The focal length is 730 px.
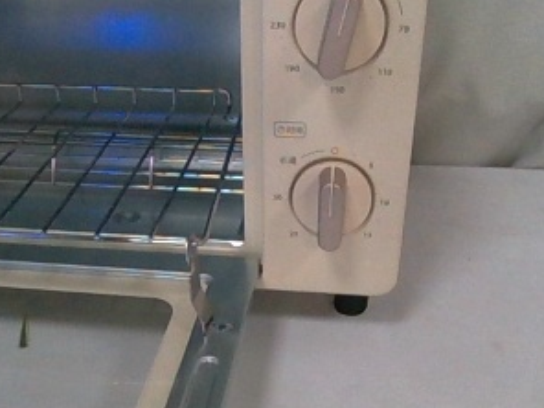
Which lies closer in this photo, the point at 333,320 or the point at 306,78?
the point at 306,78

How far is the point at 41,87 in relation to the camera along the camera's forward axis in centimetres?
50.6

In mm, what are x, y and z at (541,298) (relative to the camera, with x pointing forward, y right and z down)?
(395, 144, 51)

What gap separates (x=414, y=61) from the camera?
0.289 m

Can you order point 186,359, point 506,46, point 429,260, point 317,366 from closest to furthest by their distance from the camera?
point 186,359
point 317,366
point 429,260
point 506,46

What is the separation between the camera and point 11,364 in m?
0.330

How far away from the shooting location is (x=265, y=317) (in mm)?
371

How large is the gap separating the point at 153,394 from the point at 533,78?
35.5cm

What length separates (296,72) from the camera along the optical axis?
0.967 feet

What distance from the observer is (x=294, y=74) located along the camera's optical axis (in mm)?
295

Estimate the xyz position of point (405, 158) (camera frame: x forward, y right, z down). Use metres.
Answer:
(0.308, 0.055, -0.018)

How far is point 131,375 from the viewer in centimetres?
32.7

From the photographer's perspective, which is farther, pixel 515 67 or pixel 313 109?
pixel 515 67

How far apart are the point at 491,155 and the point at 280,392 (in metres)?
0.288

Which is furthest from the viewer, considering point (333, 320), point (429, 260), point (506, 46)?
point (506, 46)

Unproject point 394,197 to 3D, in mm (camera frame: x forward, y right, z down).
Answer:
(316, 52, -2)

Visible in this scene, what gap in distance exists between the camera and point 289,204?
0.322m

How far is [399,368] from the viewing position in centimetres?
33.9

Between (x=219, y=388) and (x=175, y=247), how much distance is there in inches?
3.83

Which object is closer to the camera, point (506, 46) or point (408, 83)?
point (408, 83)

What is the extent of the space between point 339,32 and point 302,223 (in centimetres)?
8.6

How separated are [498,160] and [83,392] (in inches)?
13.82

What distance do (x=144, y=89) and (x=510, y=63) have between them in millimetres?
242
